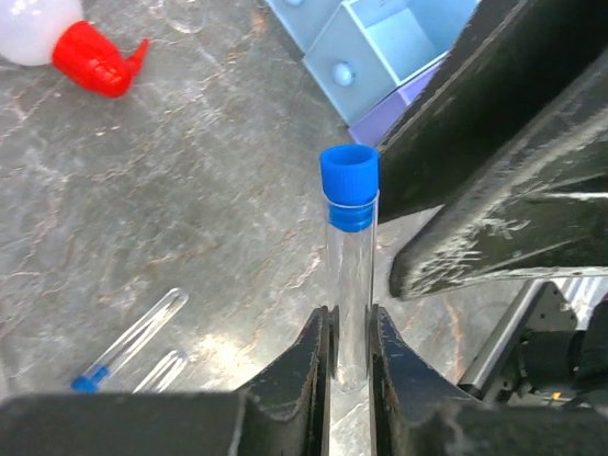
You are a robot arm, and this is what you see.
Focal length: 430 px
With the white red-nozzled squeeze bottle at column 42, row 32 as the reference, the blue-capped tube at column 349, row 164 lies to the right in the picture.
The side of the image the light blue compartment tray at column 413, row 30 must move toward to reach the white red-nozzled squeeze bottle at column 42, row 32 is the left.
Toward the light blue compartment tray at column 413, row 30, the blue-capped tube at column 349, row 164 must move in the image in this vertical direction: up.
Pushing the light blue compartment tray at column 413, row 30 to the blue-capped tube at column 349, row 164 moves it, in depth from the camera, closer
